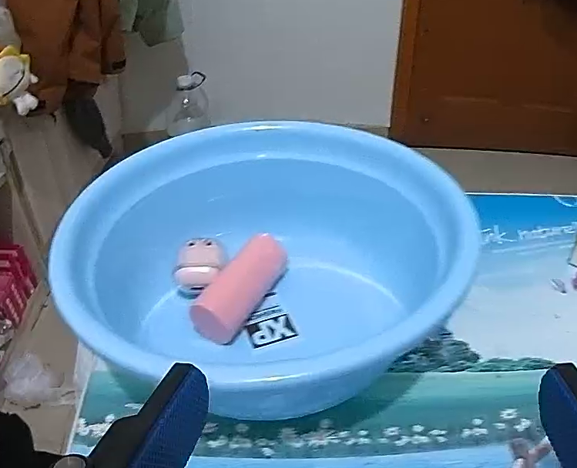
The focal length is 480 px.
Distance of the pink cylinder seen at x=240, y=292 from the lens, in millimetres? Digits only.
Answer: 318
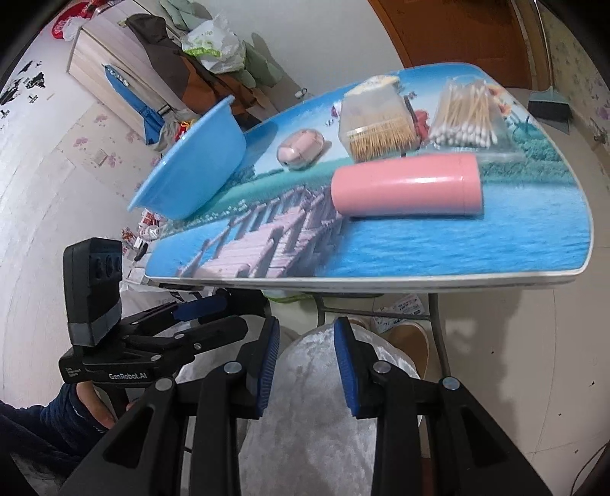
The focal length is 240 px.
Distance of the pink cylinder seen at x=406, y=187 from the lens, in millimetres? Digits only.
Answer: 109
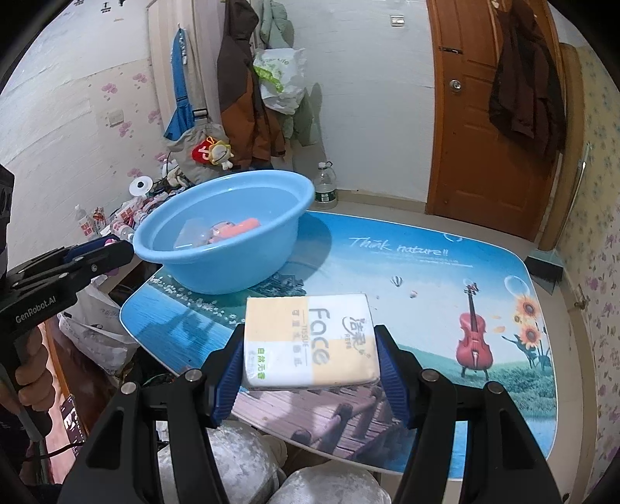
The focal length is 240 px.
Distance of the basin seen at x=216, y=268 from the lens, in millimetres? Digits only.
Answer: 226
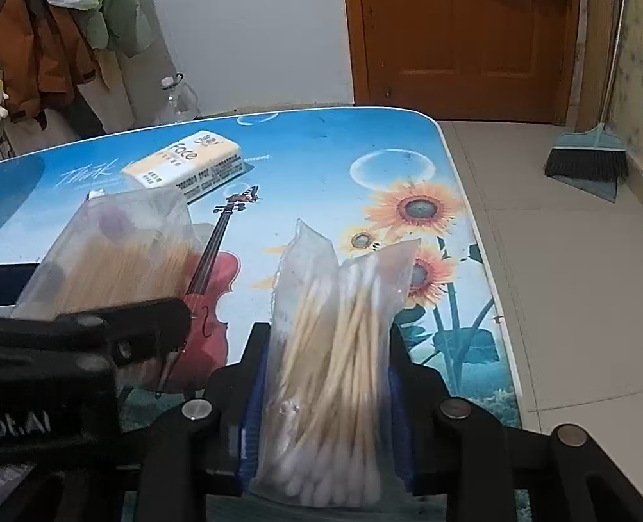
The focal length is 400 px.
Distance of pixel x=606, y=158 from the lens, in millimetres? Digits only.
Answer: 982
